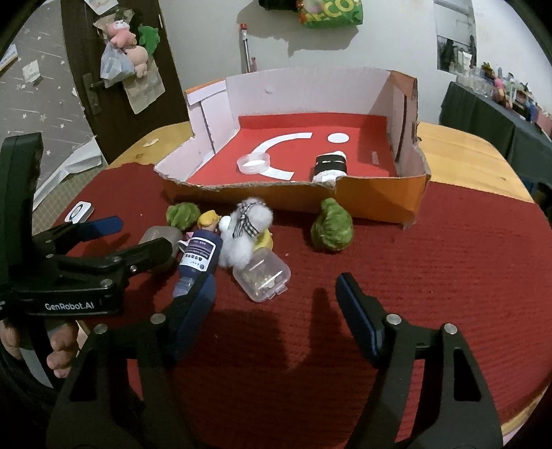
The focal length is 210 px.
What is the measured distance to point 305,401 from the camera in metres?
0.089

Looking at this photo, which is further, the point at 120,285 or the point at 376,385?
the point at 120,285

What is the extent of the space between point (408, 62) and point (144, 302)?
4.693 feet

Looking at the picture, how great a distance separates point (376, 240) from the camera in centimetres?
16.1

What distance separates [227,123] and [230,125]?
0.41 inches

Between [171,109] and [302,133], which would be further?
[171,109]

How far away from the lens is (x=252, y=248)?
14.3cm

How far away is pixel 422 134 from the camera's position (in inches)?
11.81

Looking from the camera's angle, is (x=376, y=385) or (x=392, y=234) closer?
(x=376, y=385)

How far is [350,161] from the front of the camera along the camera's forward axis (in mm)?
244

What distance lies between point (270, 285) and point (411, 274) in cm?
10.6

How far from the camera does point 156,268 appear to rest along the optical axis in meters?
0.162

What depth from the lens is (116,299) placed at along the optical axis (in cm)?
8.2

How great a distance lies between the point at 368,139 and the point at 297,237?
0.673ft

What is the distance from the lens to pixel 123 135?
951mm

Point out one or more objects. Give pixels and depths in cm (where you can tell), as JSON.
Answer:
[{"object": "clear plastic hinged box", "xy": [263, 276]}, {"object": "torn orange cardboard tray", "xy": [379, 197], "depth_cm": 14.2}, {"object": "dark red woven mat", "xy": [414, 276], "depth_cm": 13.2}]

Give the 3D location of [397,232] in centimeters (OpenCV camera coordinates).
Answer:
(10.7, 1.0, 16.3)

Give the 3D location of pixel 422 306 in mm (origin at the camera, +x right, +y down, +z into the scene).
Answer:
(104, 61, 114)
